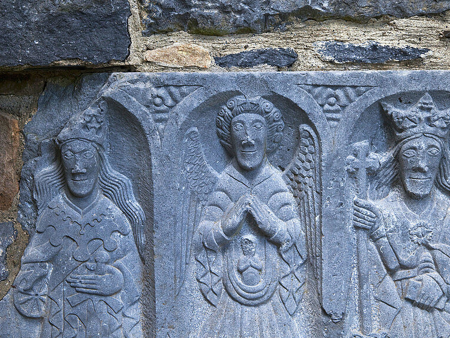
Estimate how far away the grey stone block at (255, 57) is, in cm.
231.6
